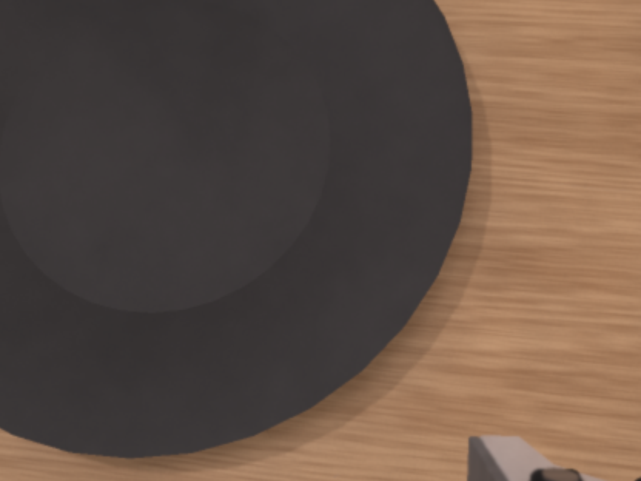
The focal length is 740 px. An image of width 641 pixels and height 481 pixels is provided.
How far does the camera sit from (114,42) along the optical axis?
0.768 feet

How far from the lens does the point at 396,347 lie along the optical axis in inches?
8.20

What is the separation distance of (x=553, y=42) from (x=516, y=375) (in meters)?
0.103

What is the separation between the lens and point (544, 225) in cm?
21.6

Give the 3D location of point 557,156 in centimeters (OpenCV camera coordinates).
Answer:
(6.9, -2.5, 22.2)

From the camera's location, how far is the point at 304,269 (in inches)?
8.17

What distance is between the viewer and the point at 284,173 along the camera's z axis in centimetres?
21.9

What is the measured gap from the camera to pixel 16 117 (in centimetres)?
22.8

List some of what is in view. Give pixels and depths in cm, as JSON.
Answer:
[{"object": "plate", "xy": [161, 164], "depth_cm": 22.2}]

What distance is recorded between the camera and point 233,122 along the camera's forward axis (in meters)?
0.225

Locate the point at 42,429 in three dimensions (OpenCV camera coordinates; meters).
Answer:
(-0.071, 0.049, 0.188)

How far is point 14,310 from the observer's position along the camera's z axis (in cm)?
20.5
